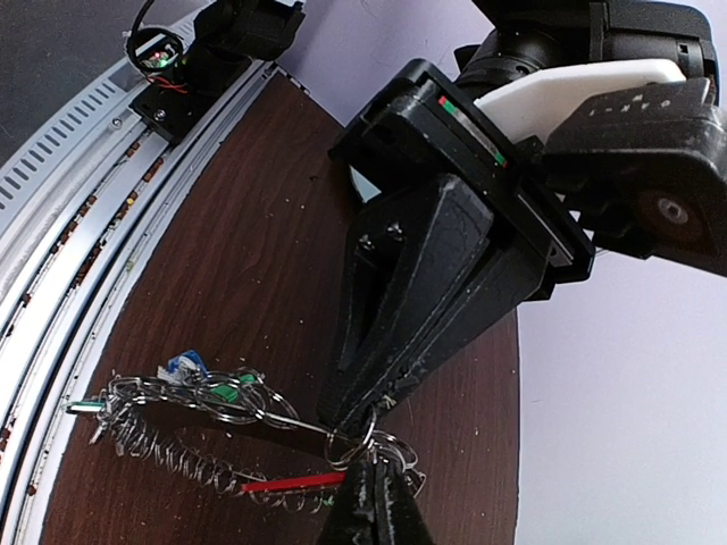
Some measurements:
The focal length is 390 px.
How much is the distance from the spot at (665, 443) to the spot at (501, 83)?
(1) 2484 millimetres
(2) 667 millimetres
(3) 1287 millimetres
-> 2
Let me check the distance from the spot at (97, 256) to the spot at (111, 376).
(1) 66 millimetres
(2) 97 millimetres
(3) 142 millimetres
(4) 45 millimetres
-> 2
From the camera, how far is the spot at (97, 256)?
(1) 259 millimetres
(2) 184 millimetres
-> 1
What's the z-distance of the spot at (64, 445) from the camera?
(1) 193 millimetres
(2) 538 millimetres
(3) 116 millimetres
(4) 322 millimetres
-> 1
how far away is the spot at (124, 259) from the camera in this shot
(1) 470 millimetres
(2) 797 millimetres
(3) 277 millimetres
(4) 1351 millimetres
-> 3
Work out how far the spot at (626, 371) is from the camera's viewpoint.
(1) 594 millimetres
(2) 1580 millimetres
(3) 968 millimetres
(4) 2576 millimetres
-> 1
